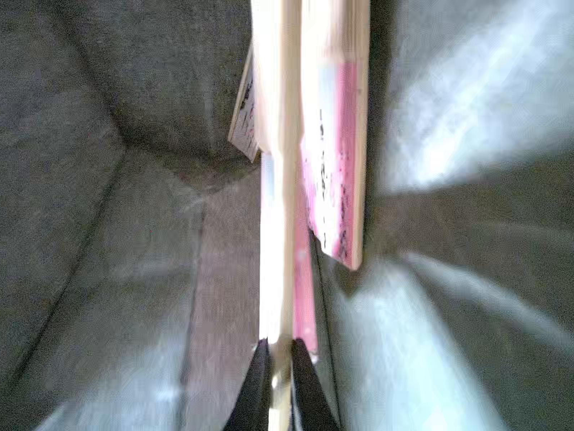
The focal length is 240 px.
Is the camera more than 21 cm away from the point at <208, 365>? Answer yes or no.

No

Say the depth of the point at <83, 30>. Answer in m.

0.164 m

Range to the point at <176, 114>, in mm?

214 mm

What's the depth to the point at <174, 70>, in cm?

19.3 cm

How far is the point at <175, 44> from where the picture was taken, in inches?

7.2 in

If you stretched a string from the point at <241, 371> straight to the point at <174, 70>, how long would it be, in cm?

20.9 cm

